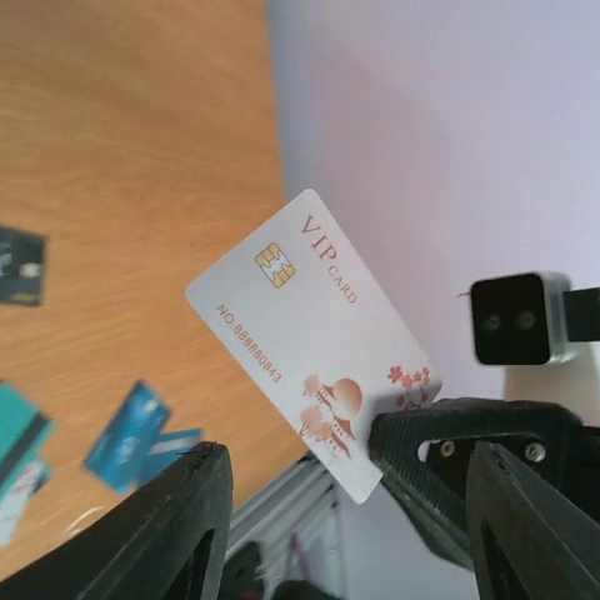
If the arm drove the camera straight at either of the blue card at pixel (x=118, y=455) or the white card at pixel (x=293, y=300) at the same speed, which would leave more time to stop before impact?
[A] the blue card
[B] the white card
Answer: [A] the blue card
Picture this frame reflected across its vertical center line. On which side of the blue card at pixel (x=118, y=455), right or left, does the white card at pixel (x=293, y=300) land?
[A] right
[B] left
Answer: [B] left
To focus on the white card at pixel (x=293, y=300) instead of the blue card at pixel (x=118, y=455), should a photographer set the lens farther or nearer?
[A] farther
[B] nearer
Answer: [B] nearer
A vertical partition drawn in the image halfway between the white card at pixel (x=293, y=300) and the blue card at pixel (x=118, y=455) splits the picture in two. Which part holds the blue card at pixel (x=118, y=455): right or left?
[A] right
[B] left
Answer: [B] left
